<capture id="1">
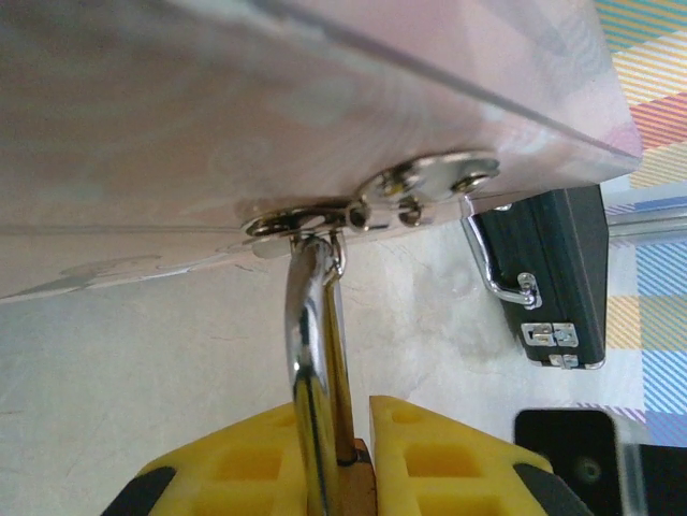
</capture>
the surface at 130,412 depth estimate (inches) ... 4.8
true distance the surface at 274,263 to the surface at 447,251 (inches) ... 6.4
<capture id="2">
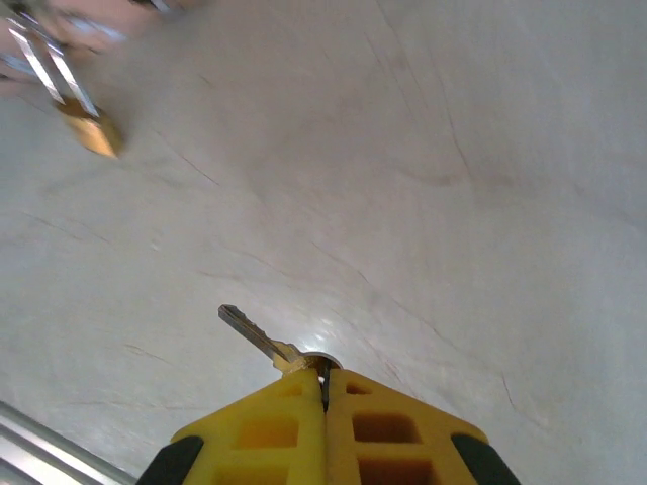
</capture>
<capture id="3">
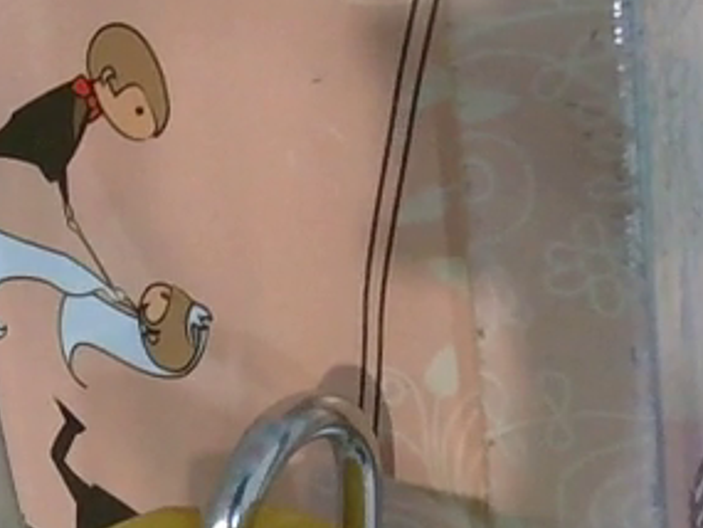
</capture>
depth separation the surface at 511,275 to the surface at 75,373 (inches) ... 1.4
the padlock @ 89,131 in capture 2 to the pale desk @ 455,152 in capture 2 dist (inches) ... 7.3
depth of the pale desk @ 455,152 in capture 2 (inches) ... 6.6
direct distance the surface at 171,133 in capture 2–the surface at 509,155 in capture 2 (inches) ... 6.6
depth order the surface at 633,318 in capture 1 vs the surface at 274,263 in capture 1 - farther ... surface at 633,318 in capture 1
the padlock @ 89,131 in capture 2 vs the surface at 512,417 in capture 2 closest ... surface at 512,417 in capture 2
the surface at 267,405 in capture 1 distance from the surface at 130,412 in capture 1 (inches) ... 2.1
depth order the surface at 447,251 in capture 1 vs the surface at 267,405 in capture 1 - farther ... surface at 447,251 in capture 1
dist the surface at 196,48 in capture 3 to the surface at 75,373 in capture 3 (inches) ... 1.8
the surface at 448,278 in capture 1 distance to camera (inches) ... 11.7
